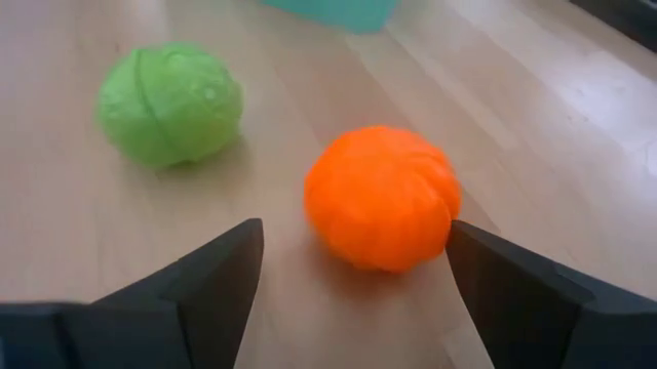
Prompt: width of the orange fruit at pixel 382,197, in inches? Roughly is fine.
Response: Approx. 2in

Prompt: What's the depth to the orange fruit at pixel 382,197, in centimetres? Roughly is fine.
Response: Approx. 10cm

